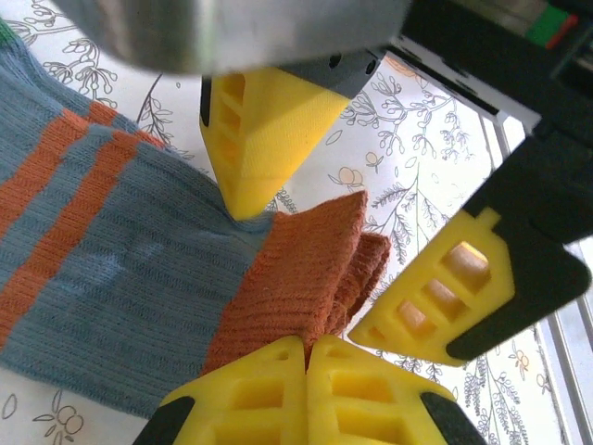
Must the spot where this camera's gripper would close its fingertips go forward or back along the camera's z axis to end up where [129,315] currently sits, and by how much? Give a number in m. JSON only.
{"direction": "forward", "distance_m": 0.021}

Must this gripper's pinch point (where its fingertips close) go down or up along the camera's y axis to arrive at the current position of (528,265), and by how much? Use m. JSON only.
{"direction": "up", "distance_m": 0.026}

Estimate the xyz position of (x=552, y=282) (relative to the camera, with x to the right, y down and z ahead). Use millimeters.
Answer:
(48, 11, 68)

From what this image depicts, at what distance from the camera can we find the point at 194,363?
0.112m

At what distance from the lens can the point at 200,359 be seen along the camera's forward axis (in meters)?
0.113

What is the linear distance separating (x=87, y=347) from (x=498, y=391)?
180 millimetres

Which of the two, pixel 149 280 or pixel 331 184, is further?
pixel 331 184

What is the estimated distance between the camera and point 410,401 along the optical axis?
2.40 inches

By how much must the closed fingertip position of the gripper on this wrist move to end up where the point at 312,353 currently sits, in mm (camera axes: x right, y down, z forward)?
(1, -5, -14)

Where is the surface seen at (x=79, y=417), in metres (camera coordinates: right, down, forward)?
(-0.070, 0.062, 0.113)

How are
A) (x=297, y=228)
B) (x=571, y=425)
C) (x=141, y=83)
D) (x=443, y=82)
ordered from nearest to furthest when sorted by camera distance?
(x=443, y=82), (x=297, y=228), (x=141, y=83), (x=571, y=425)

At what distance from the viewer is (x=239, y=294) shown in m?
0.122

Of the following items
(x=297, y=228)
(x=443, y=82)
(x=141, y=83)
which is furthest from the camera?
(x=141, y=83)

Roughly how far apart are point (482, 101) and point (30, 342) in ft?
0.488

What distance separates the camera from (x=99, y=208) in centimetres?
12.3

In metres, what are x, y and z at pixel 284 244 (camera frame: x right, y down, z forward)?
(-0.005, 0.007, 0.128)

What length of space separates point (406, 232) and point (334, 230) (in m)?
0.087

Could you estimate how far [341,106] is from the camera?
5.41 inches

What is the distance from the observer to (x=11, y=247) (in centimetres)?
11.1

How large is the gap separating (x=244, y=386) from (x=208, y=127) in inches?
3.45

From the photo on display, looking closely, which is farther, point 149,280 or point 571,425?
point 571,425

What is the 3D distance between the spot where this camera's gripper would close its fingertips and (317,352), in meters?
0.015

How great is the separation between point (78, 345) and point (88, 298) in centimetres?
1.4

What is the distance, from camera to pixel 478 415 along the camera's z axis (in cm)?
16.6

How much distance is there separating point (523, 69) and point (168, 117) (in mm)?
137

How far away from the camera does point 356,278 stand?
0.112 metres
